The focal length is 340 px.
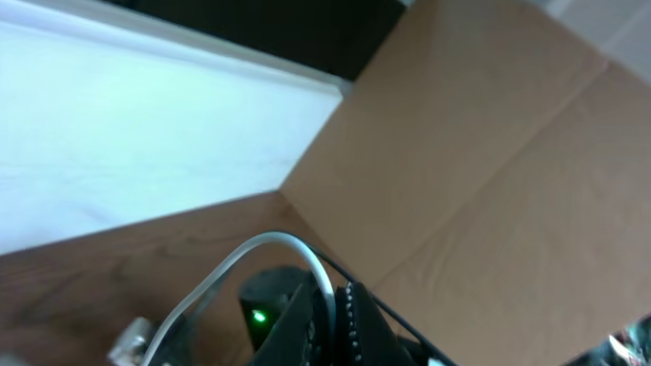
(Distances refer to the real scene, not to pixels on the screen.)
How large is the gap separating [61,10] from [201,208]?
0.528 meters

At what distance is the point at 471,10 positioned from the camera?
75.0 centimetres

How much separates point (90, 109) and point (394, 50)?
66.7 cm

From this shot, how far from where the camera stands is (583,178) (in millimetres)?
696

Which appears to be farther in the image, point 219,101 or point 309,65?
point 309,65

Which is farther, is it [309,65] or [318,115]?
[318,115]

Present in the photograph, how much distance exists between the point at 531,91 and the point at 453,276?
0.466m

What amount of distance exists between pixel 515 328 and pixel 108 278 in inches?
33.74

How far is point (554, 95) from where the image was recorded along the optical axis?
0.700 meters

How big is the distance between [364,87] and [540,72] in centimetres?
40.0

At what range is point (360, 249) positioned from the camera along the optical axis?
96.6 centimetres

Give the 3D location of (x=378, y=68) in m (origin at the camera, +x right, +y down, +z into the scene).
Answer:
(0.136, -0.292, 0.868)

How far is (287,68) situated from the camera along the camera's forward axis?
684 mm

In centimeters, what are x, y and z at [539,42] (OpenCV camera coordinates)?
(44.7, -29.2, 69.9)

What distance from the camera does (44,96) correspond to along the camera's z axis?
14.75 inches

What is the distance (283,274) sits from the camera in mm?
307

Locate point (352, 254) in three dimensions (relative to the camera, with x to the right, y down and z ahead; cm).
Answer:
(7.7, 20.3, 98.2)

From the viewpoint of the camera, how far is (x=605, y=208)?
68.5 centimetres

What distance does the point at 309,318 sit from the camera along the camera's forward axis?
74 millimetres

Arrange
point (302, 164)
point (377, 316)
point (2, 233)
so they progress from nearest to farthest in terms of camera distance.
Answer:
point (377, 316), point (2, 233), point (302, 164)

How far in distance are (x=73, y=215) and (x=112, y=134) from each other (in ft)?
0.533

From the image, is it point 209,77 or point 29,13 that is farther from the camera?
point 209,77

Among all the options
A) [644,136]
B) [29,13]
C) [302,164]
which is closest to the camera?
[29,13]
